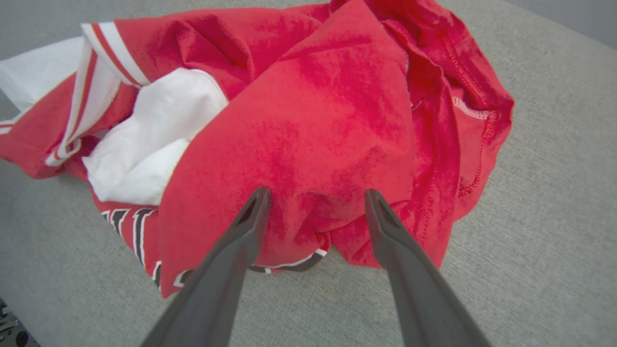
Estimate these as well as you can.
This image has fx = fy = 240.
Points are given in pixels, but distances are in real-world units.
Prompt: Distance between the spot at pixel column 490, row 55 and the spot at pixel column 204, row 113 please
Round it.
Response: 22 cm

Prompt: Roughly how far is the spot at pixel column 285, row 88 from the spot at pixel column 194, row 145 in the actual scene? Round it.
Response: 5 cm

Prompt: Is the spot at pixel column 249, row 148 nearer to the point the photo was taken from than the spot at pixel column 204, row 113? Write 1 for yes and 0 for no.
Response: 1

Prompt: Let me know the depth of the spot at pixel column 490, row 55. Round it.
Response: 19 cm

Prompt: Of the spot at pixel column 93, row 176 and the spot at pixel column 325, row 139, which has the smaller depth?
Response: the spot at pixel column 325, row 139

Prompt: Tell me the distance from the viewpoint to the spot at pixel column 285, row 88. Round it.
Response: 12 cm

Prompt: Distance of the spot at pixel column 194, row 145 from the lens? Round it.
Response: 11 cm

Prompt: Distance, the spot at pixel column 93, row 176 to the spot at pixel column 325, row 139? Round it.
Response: 14 cm

